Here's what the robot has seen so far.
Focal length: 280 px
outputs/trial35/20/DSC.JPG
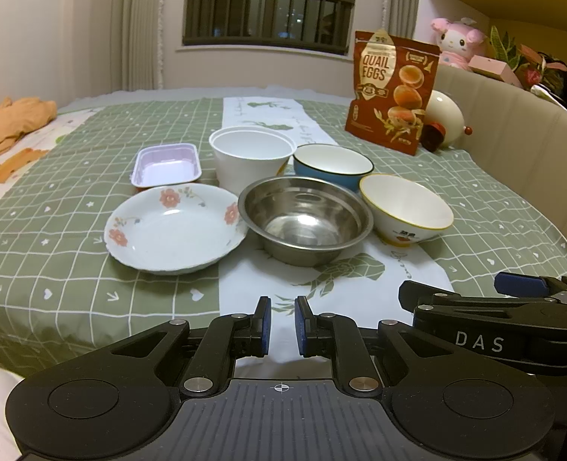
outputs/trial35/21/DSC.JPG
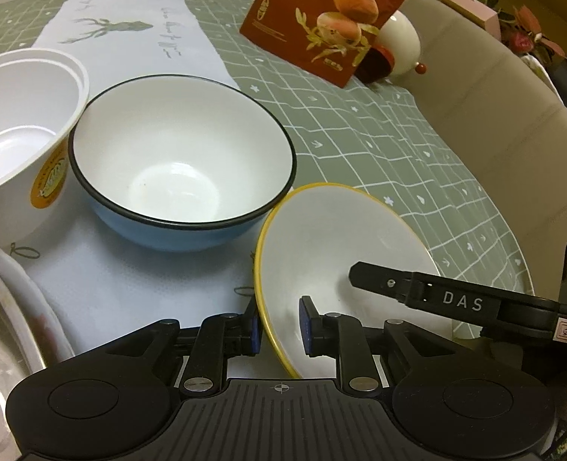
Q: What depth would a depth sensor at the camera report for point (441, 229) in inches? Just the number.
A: 13.9
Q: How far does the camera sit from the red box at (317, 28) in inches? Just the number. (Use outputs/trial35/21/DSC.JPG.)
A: 16.3
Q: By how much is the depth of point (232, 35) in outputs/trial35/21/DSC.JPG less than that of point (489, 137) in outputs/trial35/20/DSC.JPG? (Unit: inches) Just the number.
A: 12.4
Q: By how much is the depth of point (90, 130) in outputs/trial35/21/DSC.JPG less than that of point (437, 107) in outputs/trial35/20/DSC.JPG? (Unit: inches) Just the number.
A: 25.4
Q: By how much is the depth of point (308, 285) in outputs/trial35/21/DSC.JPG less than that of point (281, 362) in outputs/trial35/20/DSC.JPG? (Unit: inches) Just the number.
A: 2.1
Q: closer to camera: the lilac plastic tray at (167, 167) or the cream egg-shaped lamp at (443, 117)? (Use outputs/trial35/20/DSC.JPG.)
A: lilac plastic tray
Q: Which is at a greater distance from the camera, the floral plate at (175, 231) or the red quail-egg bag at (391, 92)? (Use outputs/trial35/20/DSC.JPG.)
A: red quail-egg bag
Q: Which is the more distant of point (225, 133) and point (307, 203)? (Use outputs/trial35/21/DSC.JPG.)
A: point (225, 133)
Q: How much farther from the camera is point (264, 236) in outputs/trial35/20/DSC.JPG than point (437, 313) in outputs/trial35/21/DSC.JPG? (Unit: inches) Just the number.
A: 6.3
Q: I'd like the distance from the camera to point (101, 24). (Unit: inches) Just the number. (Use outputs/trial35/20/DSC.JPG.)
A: 53.6
